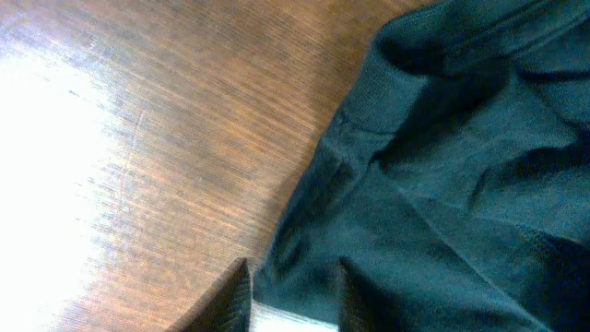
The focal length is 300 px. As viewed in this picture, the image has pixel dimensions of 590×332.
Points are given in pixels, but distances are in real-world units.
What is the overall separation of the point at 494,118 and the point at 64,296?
0.178 meters

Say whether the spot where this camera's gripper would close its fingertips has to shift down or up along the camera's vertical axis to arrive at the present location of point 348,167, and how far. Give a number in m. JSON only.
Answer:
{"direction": "up", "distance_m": 0.033}

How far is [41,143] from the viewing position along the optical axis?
98 mm

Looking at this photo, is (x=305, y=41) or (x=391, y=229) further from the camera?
(x=391, y=229)

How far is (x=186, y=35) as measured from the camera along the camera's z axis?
8.5cm

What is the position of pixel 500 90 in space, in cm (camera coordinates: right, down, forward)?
(6.1, -2.3, 8.9)

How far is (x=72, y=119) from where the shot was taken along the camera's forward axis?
0.311ft

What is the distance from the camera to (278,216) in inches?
4.38

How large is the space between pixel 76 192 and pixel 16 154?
0.021 meters

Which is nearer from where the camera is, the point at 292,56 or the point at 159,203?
the point at 292,56

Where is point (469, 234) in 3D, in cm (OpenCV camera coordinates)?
(6.6, 2.6, 11.4)

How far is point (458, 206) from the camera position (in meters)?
0.108

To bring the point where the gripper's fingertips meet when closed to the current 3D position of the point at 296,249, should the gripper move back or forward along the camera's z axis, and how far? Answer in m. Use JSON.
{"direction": "forward", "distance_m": 0.020}

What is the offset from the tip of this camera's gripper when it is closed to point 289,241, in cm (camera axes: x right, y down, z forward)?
(-0.2, -0.5, 1.9)

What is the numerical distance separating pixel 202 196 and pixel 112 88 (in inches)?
1.75

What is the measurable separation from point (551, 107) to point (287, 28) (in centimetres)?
8.6

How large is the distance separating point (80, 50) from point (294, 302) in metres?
0.118

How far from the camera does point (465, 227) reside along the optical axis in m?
0.113

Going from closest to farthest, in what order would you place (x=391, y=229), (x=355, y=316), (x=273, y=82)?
(x=355, y=316) → (x=273, y=82) → (x=391, y=229)

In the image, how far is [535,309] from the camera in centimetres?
12.8

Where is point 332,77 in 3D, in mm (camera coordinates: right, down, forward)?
(11, -27, 90)

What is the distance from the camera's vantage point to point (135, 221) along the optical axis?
0.111 m

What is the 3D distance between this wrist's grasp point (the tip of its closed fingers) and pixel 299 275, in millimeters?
28

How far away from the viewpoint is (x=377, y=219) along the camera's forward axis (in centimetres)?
11.1

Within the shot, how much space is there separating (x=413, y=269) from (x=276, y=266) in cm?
5.6

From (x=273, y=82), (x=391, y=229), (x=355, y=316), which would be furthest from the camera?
(x=391, y=229)
